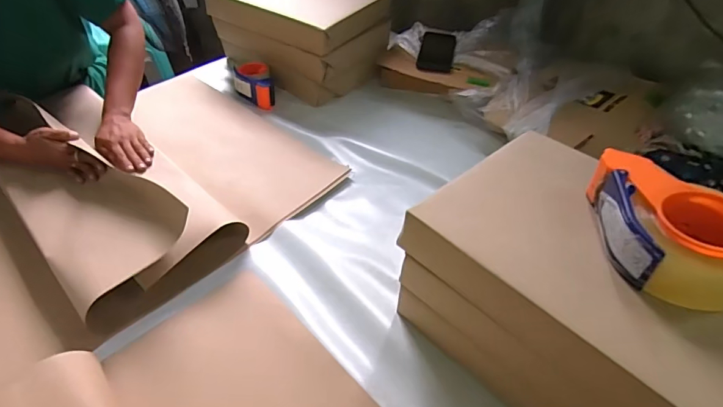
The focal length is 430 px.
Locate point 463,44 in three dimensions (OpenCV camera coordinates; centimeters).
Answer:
(24.6, -39.5, 113.0)

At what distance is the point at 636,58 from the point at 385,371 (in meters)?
0.942

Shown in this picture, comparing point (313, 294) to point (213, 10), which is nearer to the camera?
point (313, 294)

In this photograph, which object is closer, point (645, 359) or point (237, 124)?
point (645, 359)

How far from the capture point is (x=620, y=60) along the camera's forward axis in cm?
109.9

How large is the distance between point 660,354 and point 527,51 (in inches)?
30.80

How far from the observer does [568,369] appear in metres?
0.436

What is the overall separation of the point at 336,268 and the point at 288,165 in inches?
11.07

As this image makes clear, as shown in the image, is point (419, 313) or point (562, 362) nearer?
point (562, 362)

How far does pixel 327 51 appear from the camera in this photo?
0.971 metres

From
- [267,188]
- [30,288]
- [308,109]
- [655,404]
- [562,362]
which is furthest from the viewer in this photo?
[308,109]

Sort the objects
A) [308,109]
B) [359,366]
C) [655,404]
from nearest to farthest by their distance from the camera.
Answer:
[655,404]
[359,366]
[308,109]

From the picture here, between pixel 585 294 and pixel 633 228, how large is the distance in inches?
2.89

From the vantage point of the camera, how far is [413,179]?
2.724 feet

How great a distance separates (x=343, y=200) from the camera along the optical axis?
2.641 ft

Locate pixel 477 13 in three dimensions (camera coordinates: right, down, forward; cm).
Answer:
(32.2, -53.9, 129.6)

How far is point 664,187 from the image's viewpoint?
46.2cm

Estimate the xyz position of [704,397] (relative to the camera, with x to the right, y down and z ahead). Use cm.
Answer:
(27.5, 15.8, 38.1)

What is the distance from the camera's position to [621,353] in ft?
1.305

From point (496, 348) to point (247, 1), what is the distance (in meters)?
0.945

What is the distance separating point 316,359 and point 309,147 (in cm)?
47.8

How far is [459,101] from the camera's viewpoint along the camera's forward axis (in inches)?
37.30

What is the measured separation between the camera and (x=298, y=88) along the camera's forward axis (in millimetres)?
1073
